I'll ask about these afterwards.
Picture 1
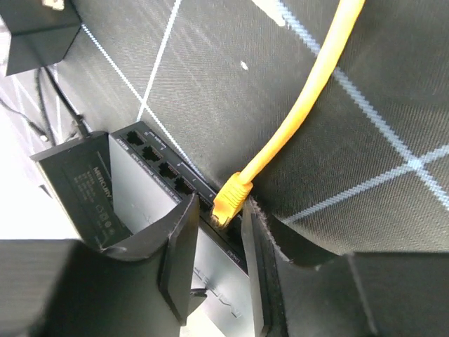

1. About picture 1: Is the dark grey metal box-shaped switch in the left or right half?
Left
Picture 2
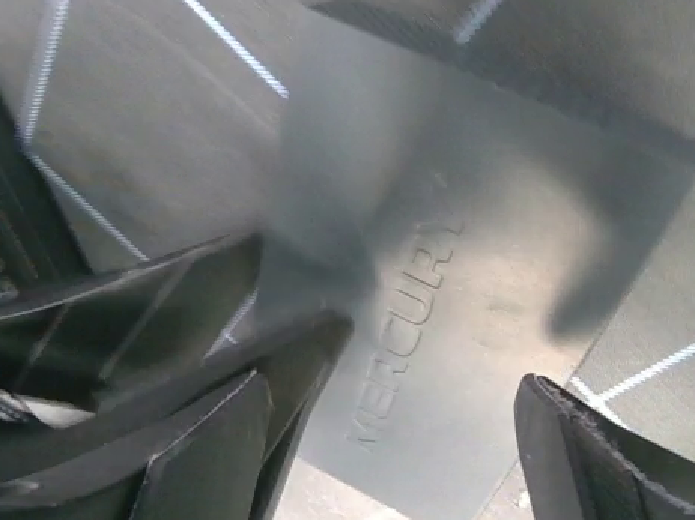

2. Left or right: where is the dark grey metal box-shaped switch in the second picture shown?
Right
